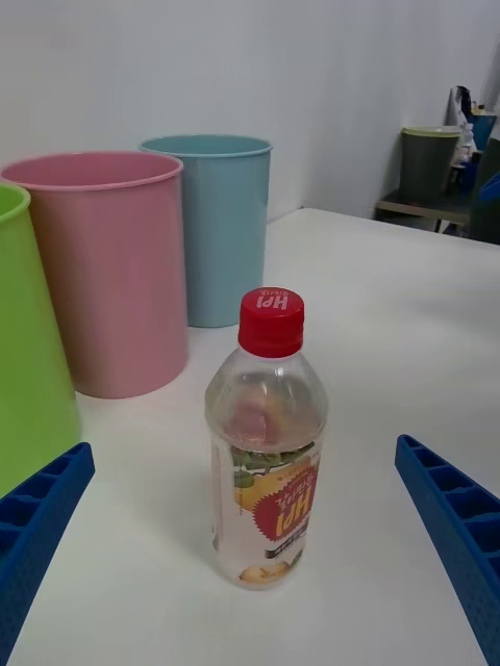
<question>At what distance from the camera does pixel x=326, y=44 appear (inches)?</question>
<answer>around 34.7 inches</answer>
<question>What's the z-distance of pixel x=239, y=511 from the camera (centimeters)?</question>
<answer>around 23.5 centimeters</answer>
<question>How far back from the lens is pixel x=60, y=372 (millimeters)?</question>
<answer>around 343 millimeters</answer>
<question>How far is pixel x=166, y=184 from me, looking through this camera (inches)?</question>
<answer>around 14.0 inches</answer>
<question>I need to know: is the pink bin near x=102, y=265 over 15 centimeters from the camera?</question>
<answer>yes</answer>
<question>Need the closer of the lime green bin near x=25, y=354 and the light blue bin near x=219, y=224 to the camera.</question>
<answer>the lime green bin</answer>
